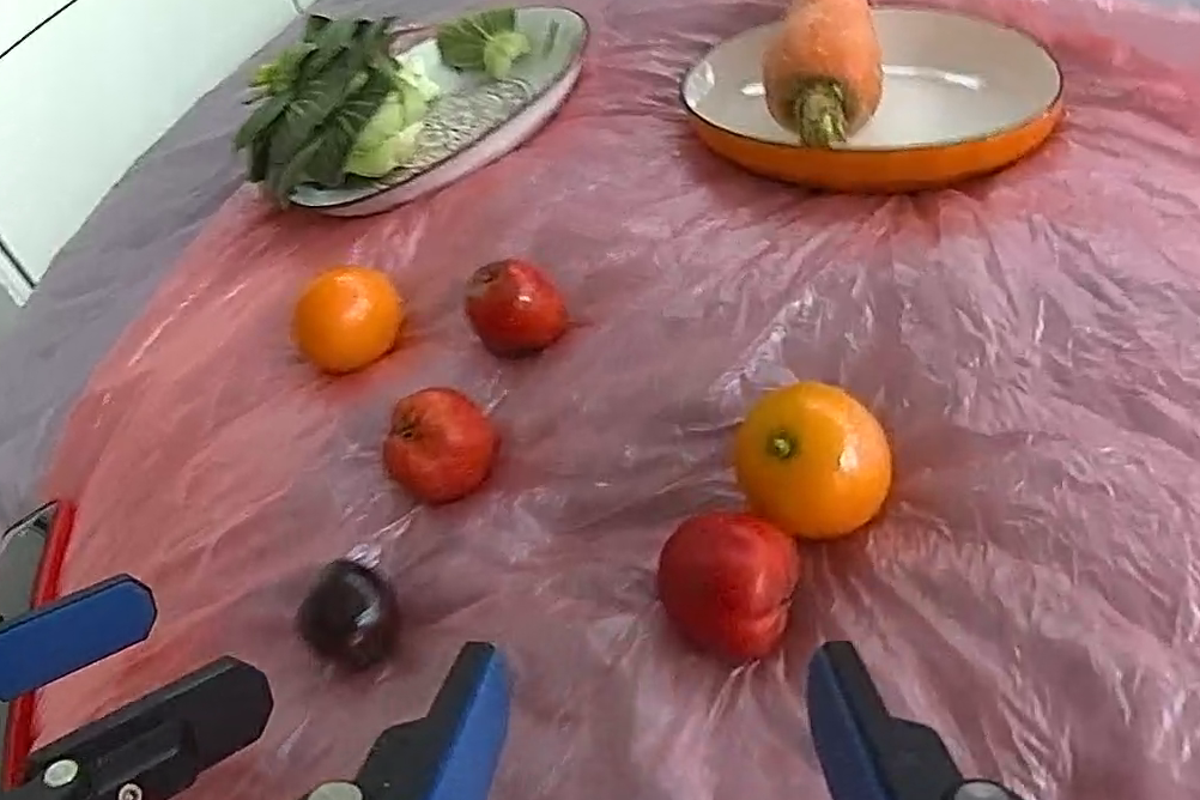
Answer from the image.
### Relative to the orange near (x=808, y=449), is the camera's pointing error a leftward one?
yes

### Does moving the red apple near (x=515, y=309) rightward, as the camera sees it, eat into the gap between it and the orange near (x=808, y=449)?
yes

### Compared with the red apple, which side edge of the frame is the red fruit near (x=728, y=569) closer to, left or right?
right

